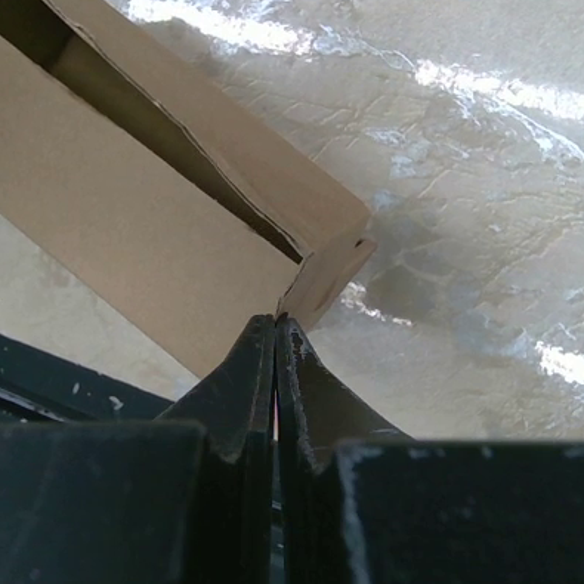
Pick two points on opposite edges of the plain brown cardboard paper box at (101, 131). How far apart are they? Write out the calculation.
True size: about 7.7 cm
Endpoints: (22, 231), (167, 50)
Apparent size = sqrt((167 - 22)^2 + (231 - 50)^2) = 232 px
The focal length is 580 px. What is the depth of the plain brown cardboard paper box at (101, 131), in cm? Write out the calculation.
Distance from the camera = focal length * true size / apparent size = 580 * 7.7 / 232 = 19.2 cm
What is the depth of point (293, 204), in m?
0.162
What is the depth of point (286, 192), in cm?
16.4
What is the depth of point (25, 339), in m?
0.310
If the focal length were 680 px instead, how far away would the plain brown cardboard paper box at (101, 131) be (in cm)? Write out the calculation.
Distance from the camera = focal length * true size / apparent size = 680 * 7.7 / 232 = 22.6 cm
